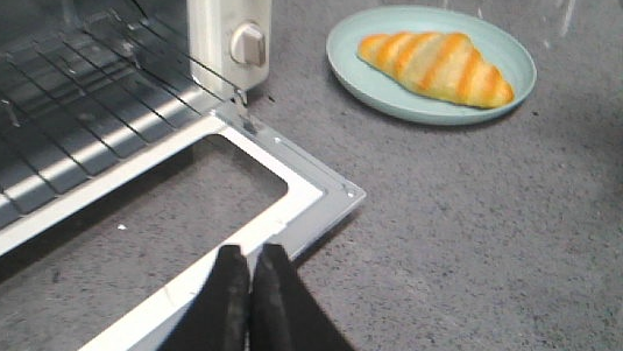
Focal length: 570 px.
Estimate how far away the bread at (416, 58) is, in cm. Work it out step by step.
Actual span ≈ 14.4 cm
Opposite edges: (359, 45), (503, 78)
Apparent span = √((503 − 359)² + (78 − 45)²) = 148 px
Distance = focal length × actual span / apparent span = 570 × 14.4 / 148 = 55.5 cm
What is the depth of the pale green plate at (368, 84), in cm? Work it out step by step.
Actual span ≈ 20.0 cm
Opposite edges: (327, 53), (535, 79)
Apparent span = √((535 − 327)² + (79 − 53)²) = 210 px
Distance = focal length × actual span / apparent span = 570 × 20.0 / 210 = 54.3 cm
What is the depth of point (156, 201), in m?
0.445
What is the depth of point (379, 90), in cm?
56.1
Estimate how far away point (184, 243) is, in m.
0.413
